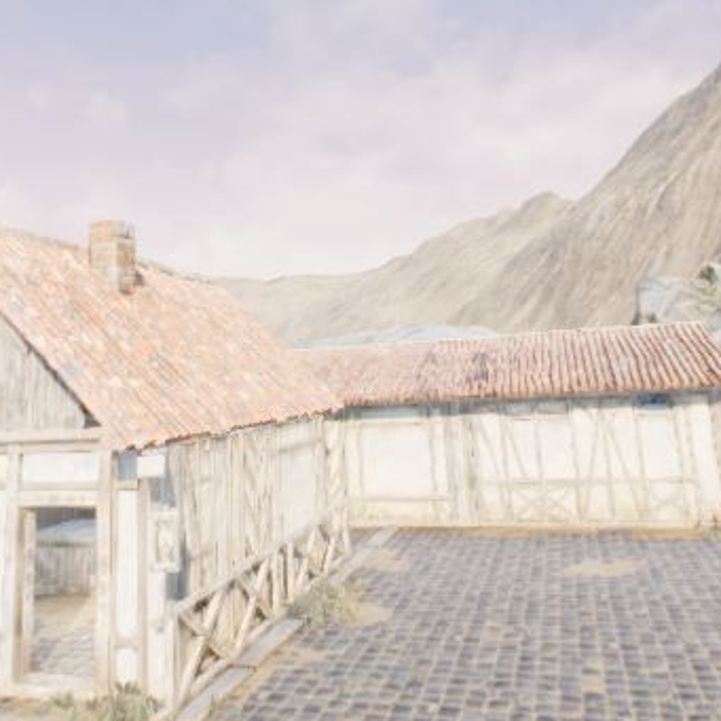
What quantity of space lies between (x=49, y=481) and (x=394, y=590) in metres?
6.03

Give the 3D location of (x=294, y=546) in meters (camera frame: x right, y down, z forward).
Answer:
(-1.13, 3.09, 12.34)

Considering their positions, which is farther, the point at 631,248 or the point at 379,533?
the point at 631,248

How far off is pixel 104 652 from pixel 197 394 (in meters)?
3.30

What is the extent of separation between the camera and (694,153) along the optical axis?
63847mm

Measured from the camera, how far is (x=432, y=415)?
1689cm

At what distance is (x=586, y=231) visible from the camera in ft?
226

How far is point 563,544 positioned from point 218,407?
829 cm

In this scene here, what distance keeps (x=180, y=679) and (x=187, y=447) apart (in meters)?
2.64

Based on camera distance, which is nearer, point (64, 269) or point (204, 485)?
point (204, 485)

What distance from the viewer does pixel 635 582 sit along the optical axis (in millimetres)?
11915

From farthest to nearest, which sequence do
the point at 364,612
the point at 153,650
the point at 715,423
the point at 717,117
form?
the point at 717,117 → the point at 715,423 → the point at 364,612 → the point at 153,650

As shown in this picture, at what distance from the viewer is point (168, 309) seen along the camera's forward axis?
1191cm

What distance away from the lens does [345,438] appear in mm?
17481

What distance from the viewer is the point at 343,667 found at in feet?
30.4

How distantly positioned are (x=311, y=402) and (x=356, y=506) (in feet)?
16.1

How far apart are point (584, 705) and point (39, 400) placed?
7.30m

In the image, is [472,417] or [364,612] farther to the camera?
[472,417]

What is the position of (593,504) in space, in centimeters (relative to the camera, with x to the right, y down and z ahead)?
(521, 308, 1585)

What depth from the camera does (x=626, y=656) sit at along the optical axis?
357 inches

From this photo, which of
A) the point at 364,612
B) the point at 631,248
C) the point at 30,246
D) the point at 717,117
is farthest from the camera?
the point at 717,117

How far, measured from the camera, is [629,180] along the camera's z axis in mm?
74646

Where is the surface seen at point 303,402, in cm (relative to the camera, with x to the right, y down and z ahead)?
(-109, 71, 1318)
